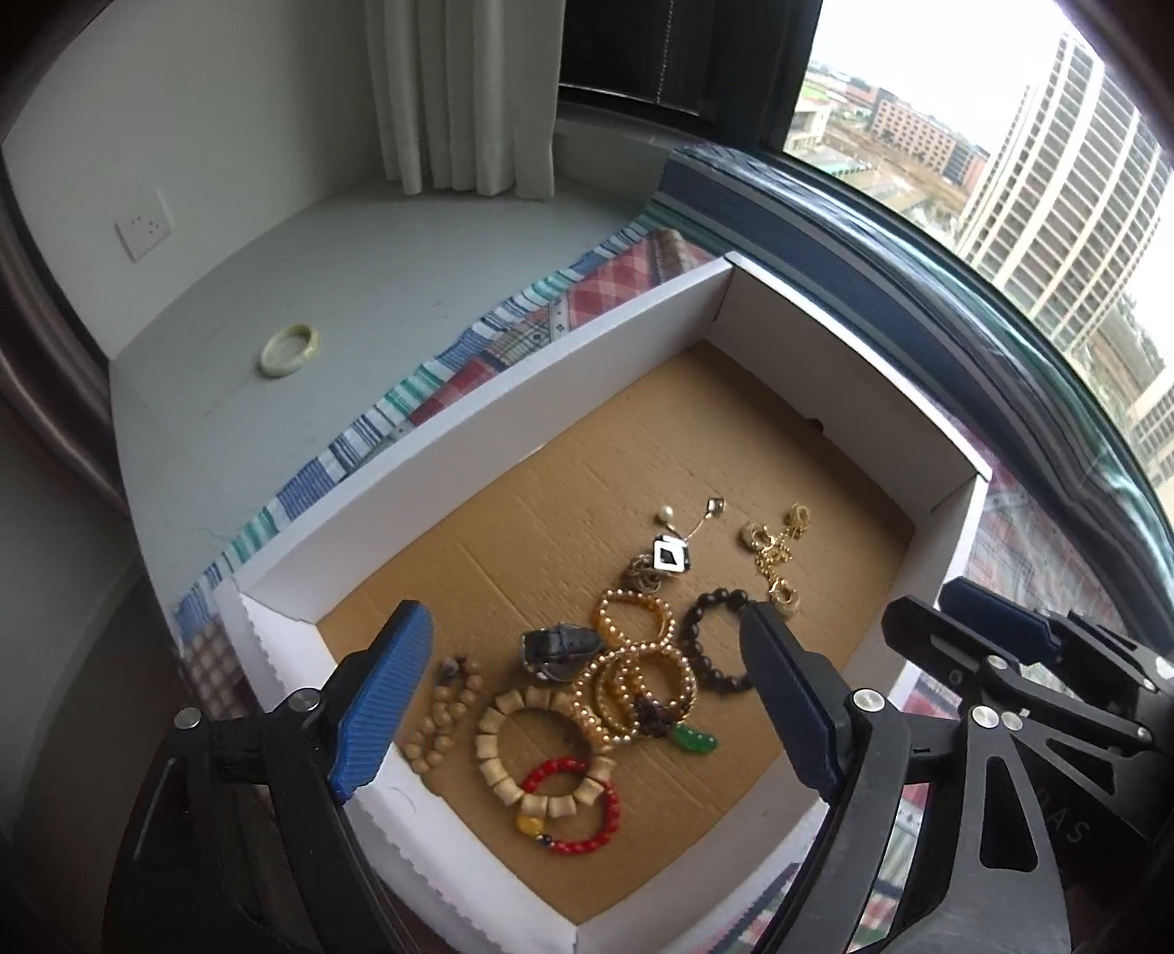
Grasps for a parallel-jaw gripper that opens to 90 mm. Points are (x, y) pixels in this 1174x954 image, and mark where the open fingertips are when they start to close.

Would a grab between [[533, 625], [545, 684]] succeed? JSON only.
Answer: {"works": true}

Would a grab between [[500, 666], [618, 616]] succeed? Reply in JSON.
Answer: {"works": true}

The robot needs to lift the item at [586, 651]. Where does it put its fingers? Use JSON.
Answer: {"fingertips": [[557, 616], [569, 683]]}

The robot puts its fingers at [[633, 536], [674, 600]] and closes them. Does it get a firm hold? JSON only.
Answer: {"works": true}

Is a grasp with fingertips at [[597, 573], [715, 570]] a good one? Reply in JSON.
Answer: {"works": true}

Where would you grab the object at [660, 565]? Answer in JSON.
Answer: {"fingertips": [[658, 517], [659, 608]]}

